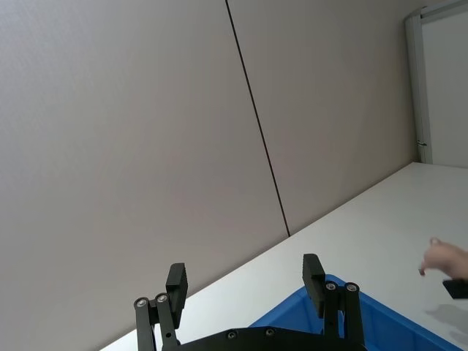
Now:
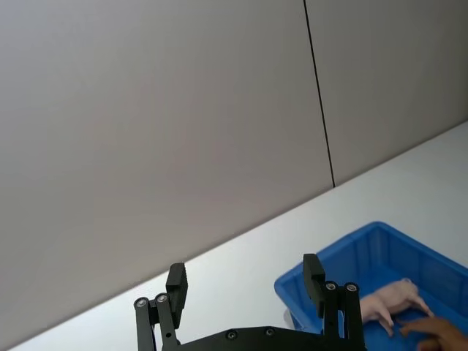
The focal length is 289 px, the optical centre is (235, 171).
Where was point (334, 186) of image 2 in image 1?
[289, 234]
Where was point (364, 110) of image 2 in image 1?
[308, 159]
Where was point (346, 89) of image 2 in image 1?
[288, 140]
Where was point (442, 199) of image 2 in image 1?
[391, 244]
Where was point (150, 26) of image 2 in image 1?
[78, 83]
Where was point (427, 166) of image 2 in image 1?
[374, 210]
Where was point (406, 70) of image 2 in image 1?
[343, 120]
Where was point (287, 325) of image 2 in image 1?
out of view
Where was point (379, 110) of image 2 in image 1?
[323, 158]
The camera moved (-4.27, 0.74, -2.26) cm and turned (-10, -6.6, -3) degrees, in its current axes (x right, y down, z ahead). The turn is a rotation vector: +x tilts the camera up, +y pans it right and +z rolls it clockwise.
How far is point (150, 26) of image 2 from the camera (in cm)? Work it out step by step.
Same point in image 1: (78, 83)
Lens distortion: small
Without the rotation = (78, 83) rotated by (10, 6.6, 3) degrees = (115, 23)
Shift in x = 115 - 150 = -35 px
Pixels from centre = 115 - 235 = -120 px
Depth = (focal length × move right - pixels from centre × move ahead) / shift = (289 × (-4.27) - (-120) × (-2.26)) / (-35) = (-1234.03 - 271.2) / (-35) = -1505.23 / (-35) = 43.0 cm
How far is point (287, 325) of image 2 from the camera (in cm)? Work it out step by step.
Same point in image 1: out of view, so can't triangulate
Estimated depth ≈ 38.1 cm
